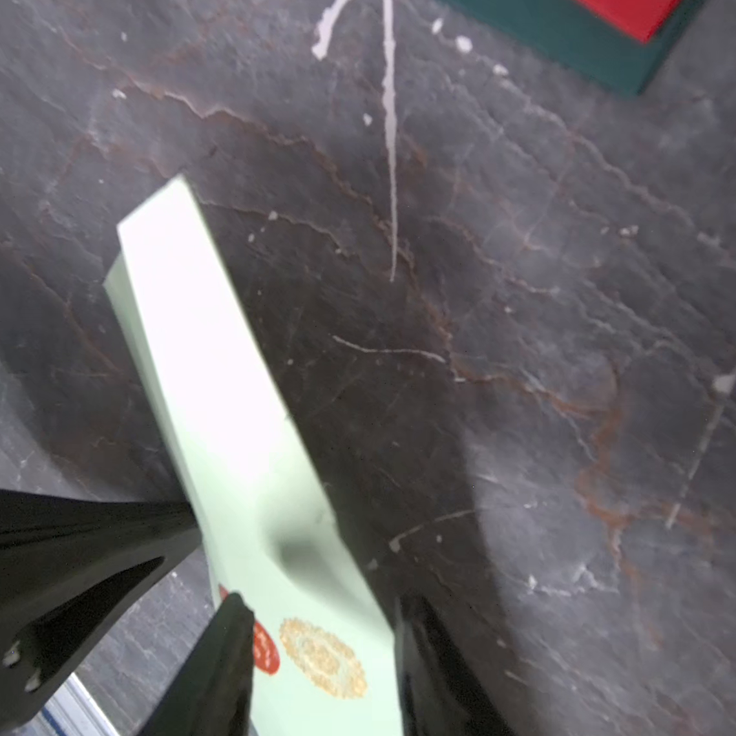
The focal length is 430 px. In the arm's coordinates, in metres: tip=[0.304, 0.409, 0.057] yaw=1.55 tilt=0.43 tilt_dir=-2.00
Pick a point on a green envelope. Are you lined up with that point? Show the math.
Green envelope: pixel (526, 7)
Where the gripper would land: (385, 504)
Gap right in the picture ≈ 0.025 m
Gap up in the picture ≈ 0.115 m
Picture right, in the arm's axes = (cos(yaw), sin(yaw)) = (cos(1.55), sin(1.55)) = (0.021, 1.000)
Picture up, in the arm's axes = (-sin(yaw), cos(yaw)) = (-1.000, 0.021)
Move = gap right × picture right + gap up × picture up = 0.025 × (0.021, 1.000) + 0.115 × (-1.000, 0.021) = (-0.114, 0.027) m
New position = tip + move = (0.304, 0.409) + (-0.114, 0.027) = (0.190, 0.436) m
Length of the move = √((-0.114)² + 0.027²) = 0.117 m
Lined up (within 0.02 m)? 0.117 ≥ 0.02, so no
